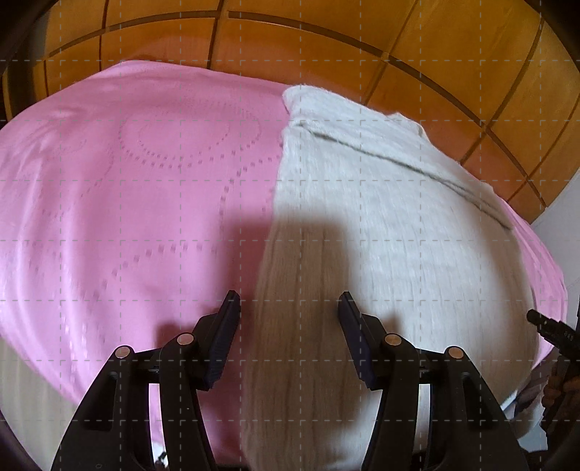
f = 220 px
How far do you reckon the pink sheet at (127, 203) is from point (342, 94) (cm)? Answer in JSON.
{"value_cm": 49.3}
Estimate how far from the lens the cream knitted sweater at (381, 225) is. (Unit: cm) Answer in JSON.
{"value_cm": 16.3}
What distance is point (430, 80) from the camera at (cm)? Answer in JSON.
{"value_cm": 34.3}
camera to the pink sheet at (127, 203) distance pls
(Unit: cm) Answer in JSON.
{"value_cm": 12.2}
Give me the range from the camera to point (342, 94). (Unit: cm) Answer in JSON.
{"value_cm": 42.3}
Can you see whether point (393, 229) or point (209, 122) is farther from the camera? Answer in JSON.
{"value": "point (209, 122)"}
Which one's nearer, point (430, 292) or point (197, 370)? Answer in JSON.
{"value": "point (197, 370)"}
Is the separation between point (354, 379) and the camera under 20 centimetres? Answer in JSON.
{"value": true}
